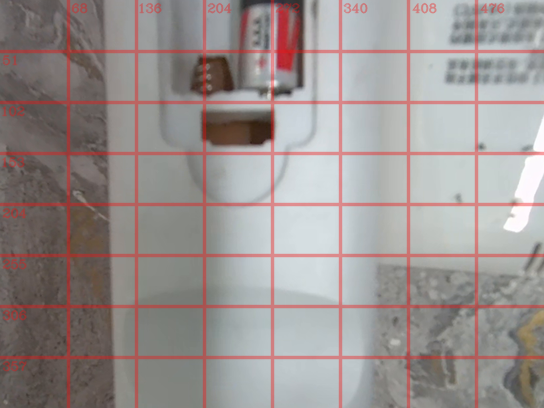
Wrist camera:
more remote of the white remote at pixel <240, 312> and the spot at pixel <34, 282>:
The spot at pixel <34, 282>
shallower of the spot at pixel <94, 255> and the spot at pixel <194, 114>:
The spot at pixel <194, 114>
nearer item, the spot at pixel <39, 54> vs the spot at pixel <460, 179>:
The spot at pixel <460, 179>
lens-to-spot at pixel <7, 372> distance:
149 mm
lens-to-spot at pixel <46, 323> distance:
140 mm
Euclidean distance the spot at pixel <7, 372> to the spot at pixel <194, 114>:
131 mm
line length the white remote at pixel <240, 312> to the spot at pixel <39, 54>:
90 mm
